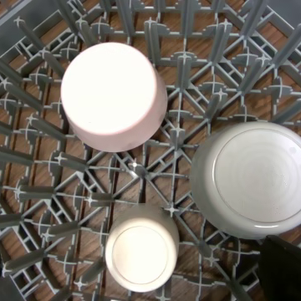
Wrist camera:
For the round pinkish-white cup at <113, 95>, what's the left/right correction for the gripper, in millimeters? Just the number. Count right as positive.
-17
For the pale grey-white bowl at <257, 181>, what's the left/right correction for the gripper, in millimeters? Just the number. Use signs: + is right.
108
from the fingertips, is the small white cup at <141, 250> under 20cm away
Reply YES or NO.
YES
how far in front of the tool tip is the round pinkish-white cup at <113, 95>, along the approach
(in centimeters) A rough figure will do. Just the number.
19
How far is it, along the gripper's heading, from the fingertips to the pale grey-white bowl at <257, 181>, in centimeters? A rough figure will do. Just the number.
13
